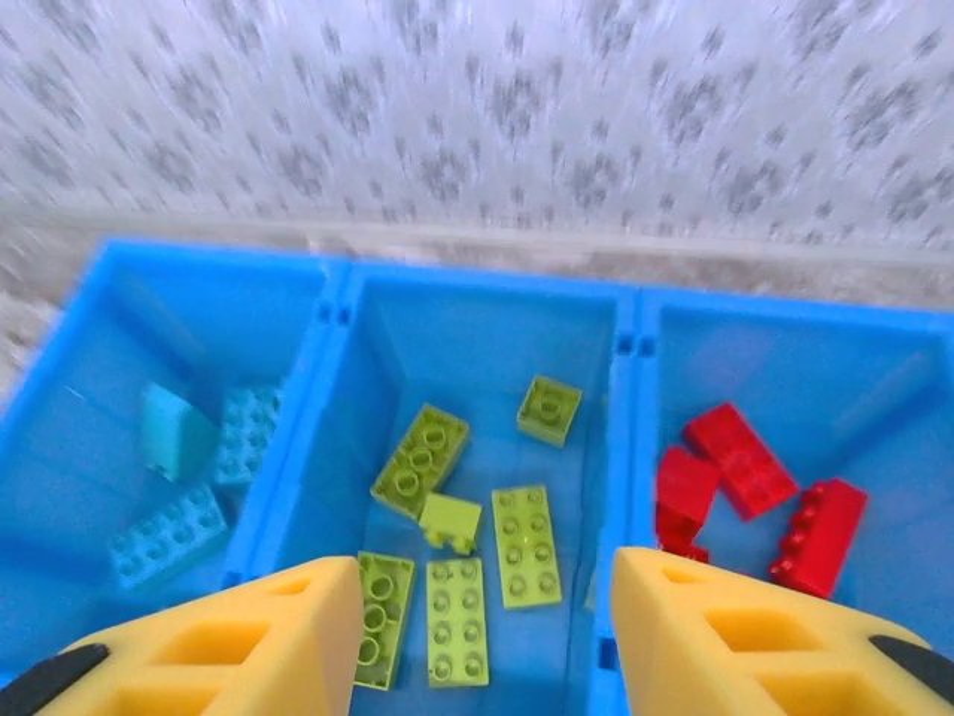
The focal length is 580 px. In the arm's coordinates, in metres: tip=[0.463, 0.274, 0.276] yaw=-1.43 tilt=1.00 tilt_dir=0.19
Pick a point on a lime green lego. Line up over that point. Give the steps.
Lime green lego: at (458, 663)
Going straight down, the gripper lands at: (523, 676)
Error right in the picture ≈ -0.033 m
Error up in the picture ≈ 0.007 m
Picture right, in the arm's axes = (cos(yaw), sin(yaw)) = (cos(-1.43), sin(-1.43)) = (0.140, -0.990)
Picture up, in the arm's axes = (-sin(yaw), cos(yaw)) = (0.990, 0.140)
Move = error right × picture right + error up × picture up = -0.033 × (0.140, -0.990) + 0.007 × (0.990, 0.140) = (0.002, 0.034) m
Goal = tip + move = (0.463, 0.274) + (0.002, 0.034) = (0.465, 0.308) m
Distance to move = √(0.002² + 0.034²) = 0.034 m
Lined up before the move (within 0.02 m)? 0.034 ≥ 0.02, so no
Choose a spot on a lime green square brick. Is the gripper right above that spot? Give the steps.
Lime green square brick: at (552, 403)
Going straight down, the gripper lands at: (523, 676)
Error right in the picture ≈ 0.026 m
Error up in the picture ≈ 0.148 m
Picture right, in the arm's axes = (cos(yaw), sin(yaw)) = (cos(-1.43), sin(-1.43)) = (0.140, -0.990)
Picture up, in the arm's axes = (-sin(yaw), cos(yaw)) = (0.990, 0.140)
Move = error right × picture right + error up × picture up = 0.026 × (0.140, -0.990) + 0.148 × (0.990, 0.140) = (0.150, -0.005) m
Goal = tip + move = (0.463, 0.274) + (0.150, -0.005) = (0.613, 0.269) m
Distance to move = √(0.150² + (-0.005)²) = 0.150 m
Lined up (within 0.02 m)? 0.150 ≥ 0.02, so no
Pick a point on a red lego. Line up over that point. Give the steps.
Red lego: at (823, 528)
Going straight down, the gripper lands at: (523, 676)
Error right in the picture ≈ 0.162 m
Error up in the picture ≈ 0.063 m
Picture right, in the arm's axes = (cos(yaw), sin(yaw)) = (cos(-1.43), sin(-1.43)) = (0.140, -0.990)
Picture up, in the arm's axes = (-sin(yaw), cos(yaw)) = (0.990, 0.140)
Move = error right × picture right + error up × picture up = 0.162 × (0.140, -0.990) + 0.063 × (0.990, 0.140) = (0.085, -0.152) m
Goal = tip + move = (0.463, 0.274) + (0.085, -0.152) = (0.548, 0.122) m
Distance to move = √(0.085² + (-0.152)²) = 0.174 m
Lined up before the move (within 0.02 m)? 0.174 ≥ 0.02, so no
